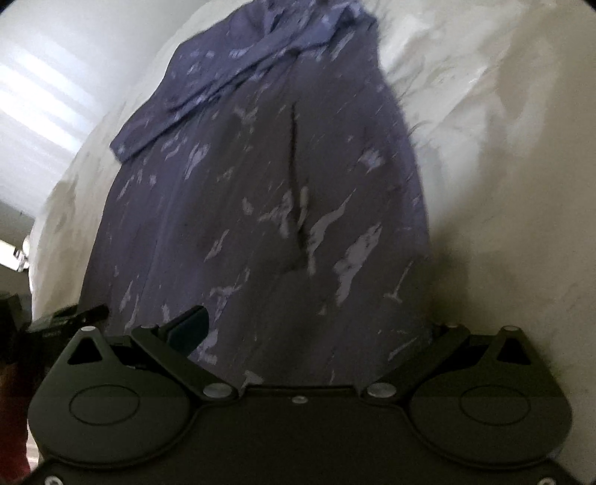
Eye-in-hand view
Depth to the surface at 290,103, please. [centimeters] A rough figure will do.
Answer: The camera is 20 cm from the surface at 290,103.
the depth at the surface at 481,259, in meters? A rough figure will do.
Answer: Somewhere near 0.11 m.
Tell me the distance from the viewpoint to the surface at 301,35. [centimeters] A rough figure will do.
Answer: Roughly 21 cm.
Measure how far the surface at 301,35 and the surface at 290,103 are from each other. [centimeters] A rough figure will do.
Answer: It's about 10 cm.
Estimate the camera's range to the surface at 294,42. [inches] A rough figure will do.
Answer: Around 9 in.
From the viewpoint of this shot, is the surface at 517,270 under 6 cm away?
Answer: No.
